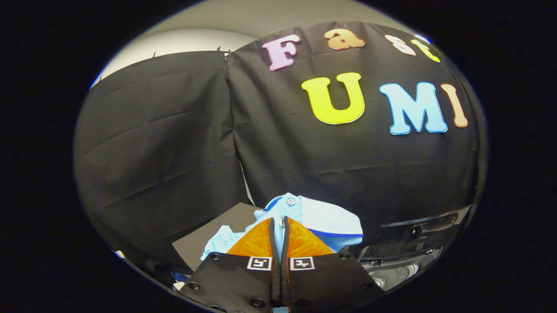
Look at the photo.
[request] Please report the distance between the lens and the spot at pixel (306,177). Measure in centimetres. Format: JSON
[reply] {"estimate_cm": 82.9}
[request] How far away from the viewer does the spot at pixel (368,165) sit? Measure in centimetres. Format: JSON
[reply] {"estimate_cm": 64.6}
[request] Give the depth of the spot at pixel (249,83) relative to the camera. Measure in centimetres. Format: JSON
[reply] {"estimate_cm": 76.4}
